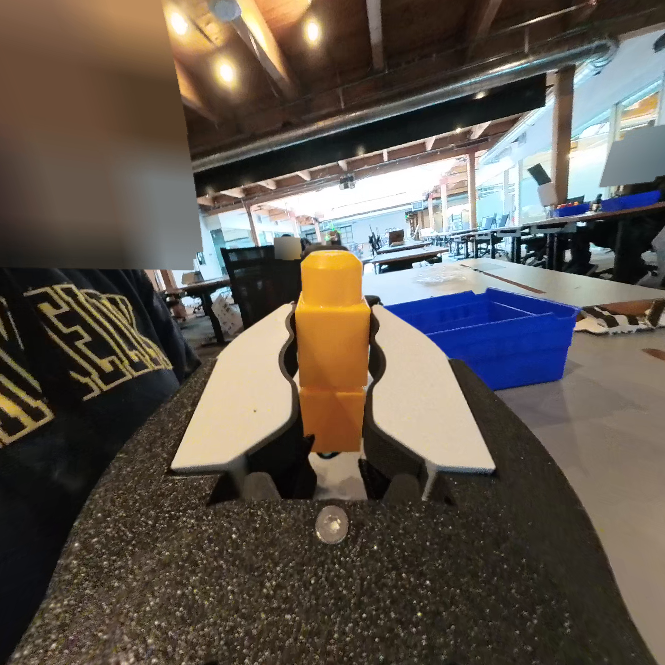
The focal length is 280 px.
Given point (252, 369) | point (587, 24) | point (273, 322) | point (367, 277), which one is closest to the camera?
point (252, 369)

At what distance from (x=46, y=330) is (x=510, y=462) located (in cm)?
28.5

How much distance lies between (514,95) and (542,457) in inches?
235.71

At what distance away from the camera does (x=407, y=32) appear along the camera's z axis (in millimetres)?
3497

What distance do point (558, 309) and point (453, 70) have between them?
198.84 inches

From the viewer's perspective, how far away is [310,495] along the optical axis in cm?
27.4

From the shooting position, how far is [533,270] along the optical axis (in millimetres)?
1016

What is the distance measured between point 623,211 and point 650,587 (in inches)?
129.91

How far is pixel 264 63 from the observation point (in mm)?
3159

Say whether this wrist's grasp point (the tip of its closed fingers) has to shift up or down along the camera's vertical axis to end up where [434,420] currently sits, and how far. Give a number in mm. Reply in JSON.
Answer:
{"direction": "down", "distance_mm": 33}

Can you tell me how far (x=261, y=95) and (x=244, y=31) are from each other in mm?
1494

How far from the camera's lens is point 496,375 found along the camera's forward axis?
38.0 centimetres

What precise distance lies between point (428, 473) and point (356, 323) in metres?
0.069

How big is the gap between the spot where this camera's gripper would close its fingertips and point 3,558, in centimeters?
21.6

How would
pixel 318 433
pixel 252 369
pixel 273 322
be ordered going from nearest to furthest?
pixel 252 369
pixel 273 322
pixel 318 433

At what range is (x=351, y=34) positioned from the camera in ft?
11.093

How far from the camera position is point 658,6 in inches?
136.43

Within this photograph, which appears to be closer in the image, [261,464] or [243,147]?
[261,464]

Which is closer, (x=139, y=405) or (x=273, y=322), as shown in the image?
(x=273, y=322)

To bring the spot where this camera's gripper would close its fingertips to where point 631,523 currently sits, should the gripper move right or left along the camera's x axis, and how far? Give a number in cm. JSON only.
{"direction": "right", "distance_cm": 21.7}

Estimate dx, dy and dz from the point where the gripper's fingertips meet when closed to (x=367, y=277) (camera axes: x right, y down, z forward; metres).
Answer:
(0.211, -0.324, 1.544)

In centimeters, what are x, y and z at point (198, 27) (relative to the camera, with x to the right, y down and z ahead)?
(-139.4, -318.9, 291.4)

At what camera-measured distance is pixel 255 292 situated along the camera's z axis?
1.467 meters

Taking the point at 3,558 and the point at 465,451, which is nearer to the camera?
the point at 465,451

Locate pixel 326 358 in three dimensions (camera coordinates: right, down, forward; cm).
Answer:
(-0.3, 1.2, 12.5)

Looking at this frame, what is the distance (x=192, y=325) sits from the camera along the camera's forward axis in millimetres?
4737

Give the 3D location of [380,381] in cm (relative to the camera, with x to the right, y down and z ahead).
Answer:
(1.4, 1.5, 8.4)
